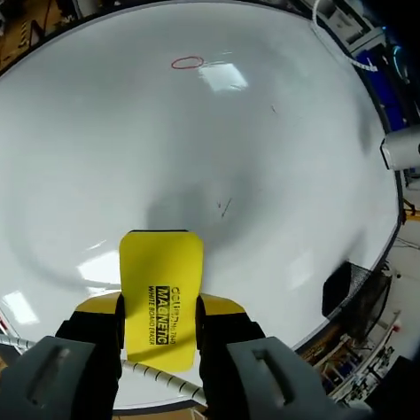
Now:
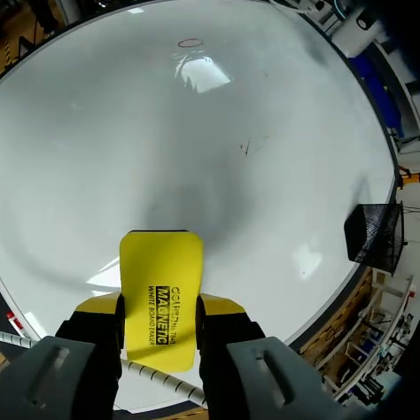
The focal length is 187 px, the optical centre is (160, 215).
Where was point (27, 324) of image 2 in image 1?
[9, 326]
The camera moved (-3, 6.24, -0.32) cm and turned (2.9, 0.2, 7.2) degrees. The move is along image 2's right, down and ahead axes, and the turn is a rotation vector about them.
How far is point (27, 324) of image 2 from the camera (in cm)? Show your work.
Match in image 1: (9, 326)
Lens distortion: too large to triangulate
Depth: about 16.8 cm
